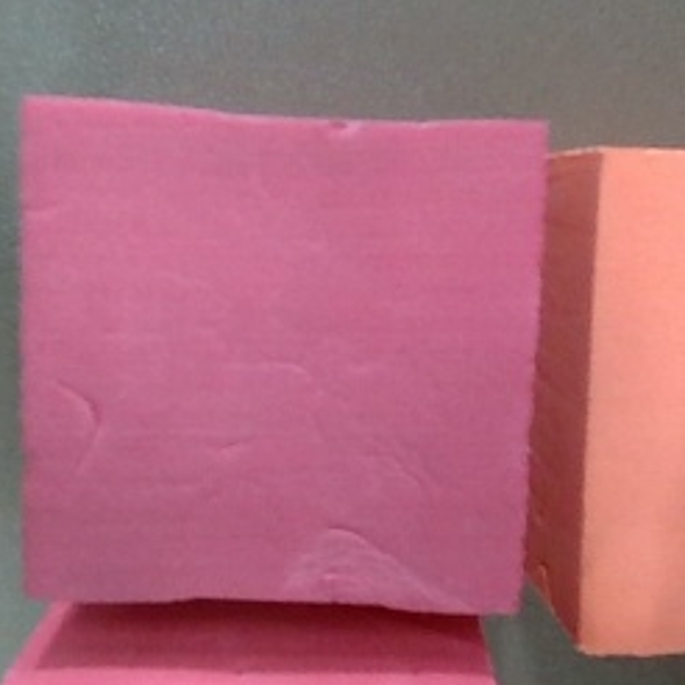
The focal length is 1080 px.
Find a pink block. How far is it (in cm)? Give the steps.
Pixel: (282, 310)
Endpoints: (23, 347), (530, 365)
Span in the image = sqrt((530 - 23)^2 + (365 - 347)^2) = 507 px
True span ≈ 5.8 cm
Depth = focal length * true span / span in the image = 1080 * 5.8 / 507 = 12.4 cm
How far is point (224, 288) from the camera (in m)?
0.12
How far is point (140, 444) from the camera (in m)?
0.12
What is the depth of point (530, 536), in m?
0.14
